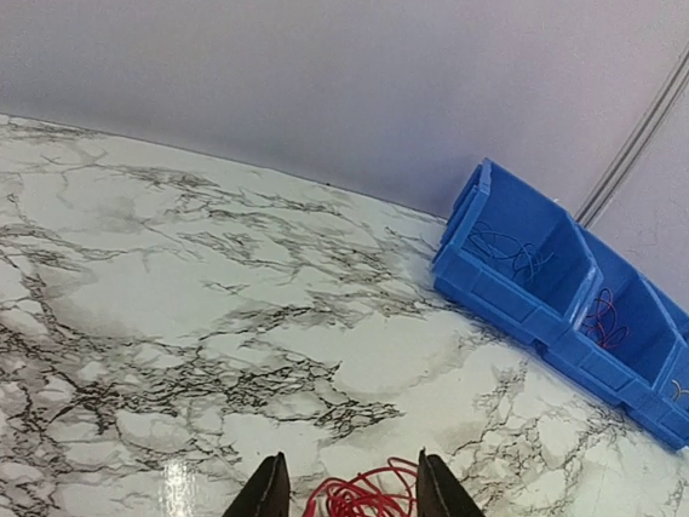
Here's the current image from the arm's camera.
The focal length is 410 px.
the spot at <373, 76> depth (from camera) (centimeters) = 46.3
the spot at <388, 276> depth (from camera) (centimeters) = 40.2
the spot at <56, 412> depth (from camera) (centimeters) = 16.2
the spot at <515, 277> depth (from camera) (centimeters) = 53.4
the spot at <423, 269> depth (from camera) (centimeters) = 44.5
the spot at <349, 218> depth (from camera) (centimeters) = 46.6
